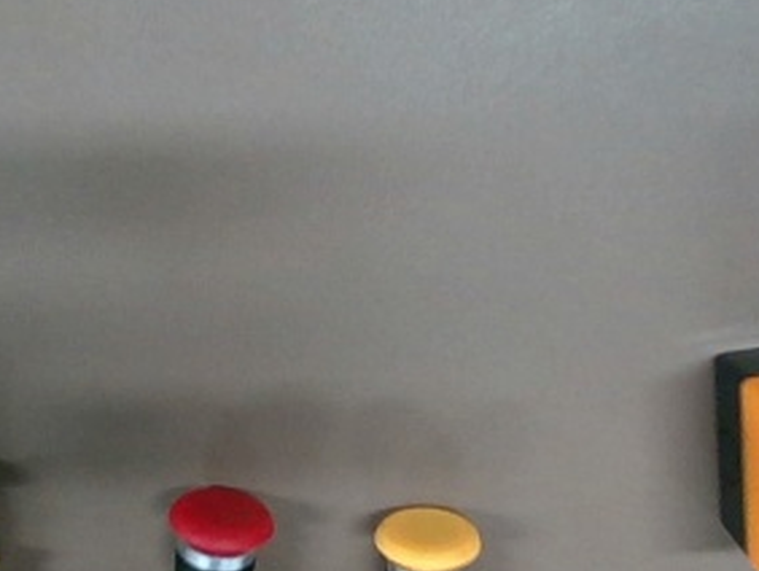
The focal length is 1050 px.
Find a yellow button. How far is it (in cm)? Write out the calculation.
Position in the image: (426, 540)
Endpoints: (375, 541), (480, 541)
Size in pixels = 480 - 375 = 105 px
Physical size ~ 3.8 cm
Depth = focal length * physical size / size in pixels = 1050 * 3.8 / 105 = 38.0 cm
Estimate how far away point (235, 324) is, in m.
0.377
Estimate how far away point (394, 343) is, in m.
0.379
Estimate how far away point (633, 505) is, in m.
0.397
